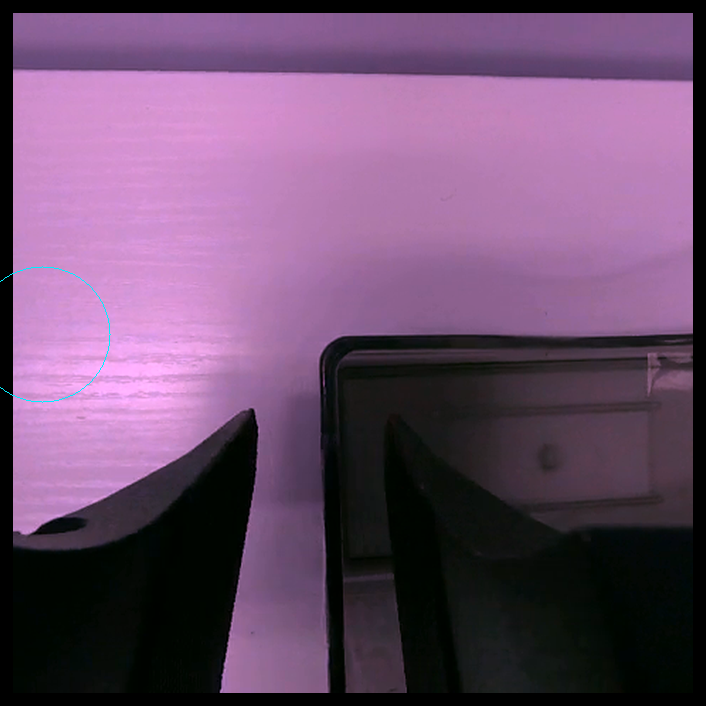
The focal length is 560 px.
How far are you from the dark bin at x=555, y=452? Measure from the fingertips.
~8.6 cm
